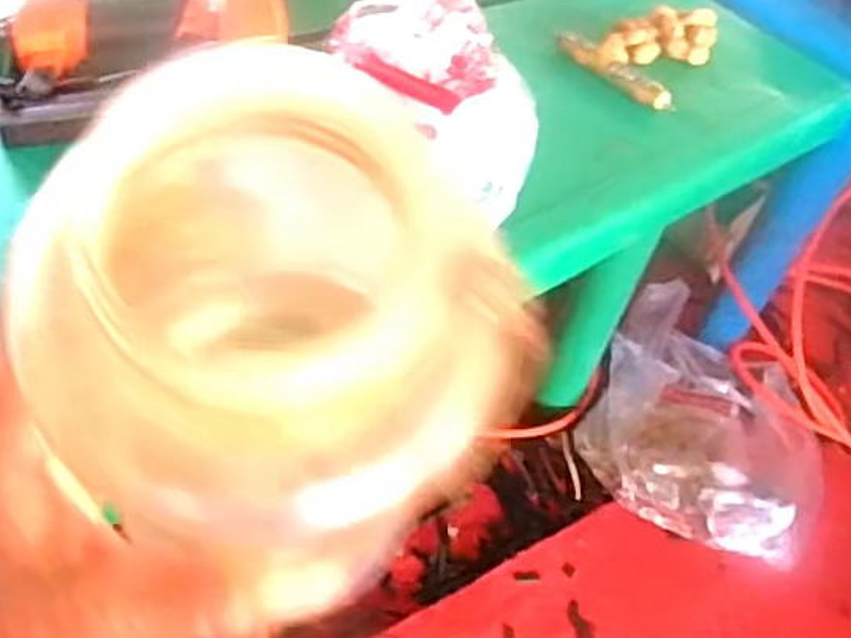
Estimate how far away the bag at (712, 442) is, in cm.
104.2
